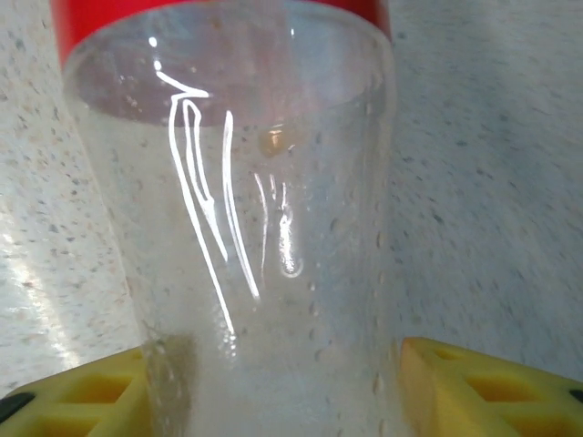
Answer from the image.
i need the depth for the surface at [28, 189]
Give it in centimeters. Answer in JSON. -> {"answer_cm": 18.0}
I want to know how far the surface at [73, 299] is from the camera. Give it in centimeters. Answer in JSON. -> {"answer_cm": 18.1}
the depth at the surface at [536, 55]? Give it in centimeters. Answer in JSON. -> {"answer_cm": 21.5}
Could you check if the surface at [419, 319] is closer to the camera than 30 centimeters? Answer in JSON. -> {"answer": true}
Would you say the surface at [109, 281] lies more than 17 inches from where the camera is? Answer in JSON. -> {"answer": false}
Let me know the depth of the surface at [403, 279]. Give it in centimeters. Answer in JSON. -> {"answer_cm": 20.1}
